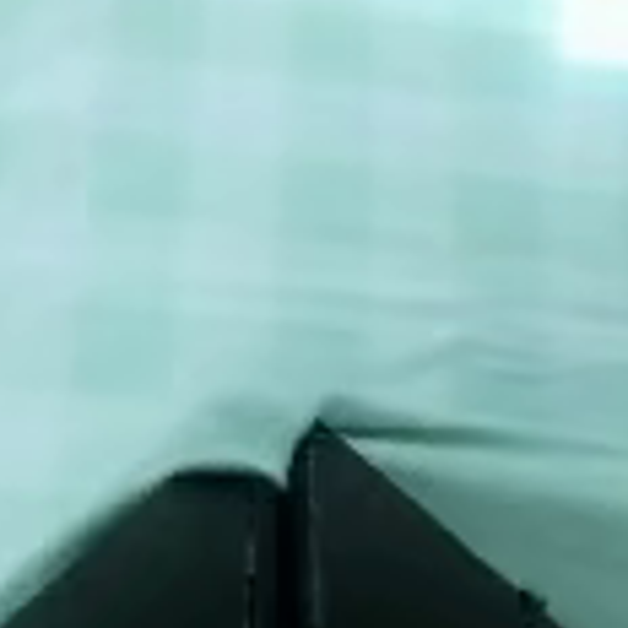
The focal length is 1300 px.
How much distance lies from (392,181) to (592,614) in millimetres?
190

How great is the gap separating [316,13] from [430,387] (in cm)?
17.3

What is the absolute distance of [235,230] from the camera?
0.52 meters

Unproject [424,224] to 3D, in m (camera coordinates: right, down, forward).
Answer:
(0.046, -0.037, 0.539)

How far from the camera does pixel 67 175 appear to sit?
20.45 inches

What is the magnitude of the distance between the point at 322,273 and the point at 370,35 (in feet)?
0.38

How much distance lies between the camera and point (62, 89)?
53.3 cm

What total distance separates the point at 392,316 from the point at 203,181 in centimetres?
9.5

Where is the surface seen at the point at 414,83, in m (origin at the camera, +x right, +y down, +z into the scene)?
(0.043, -0.100, 0.562)

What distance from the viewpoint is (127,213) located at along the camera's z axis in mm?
518

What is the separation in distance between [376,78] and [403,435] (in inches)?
6.25

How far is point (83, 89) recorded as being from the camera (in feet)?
1.75

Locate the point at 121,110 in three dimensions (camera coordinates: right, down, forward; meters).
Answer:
(-0.079, -0.084, 0.534)

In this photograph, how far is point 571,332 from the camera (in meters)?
0.53

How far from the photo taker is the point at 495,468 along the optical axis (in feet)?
1.66

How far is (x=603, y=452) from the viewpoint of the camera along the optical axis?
0.52 m

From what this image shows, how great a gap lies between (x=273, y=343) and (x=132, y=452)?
6.9cm

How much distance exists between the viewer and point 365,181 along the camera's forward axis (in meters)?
0.54
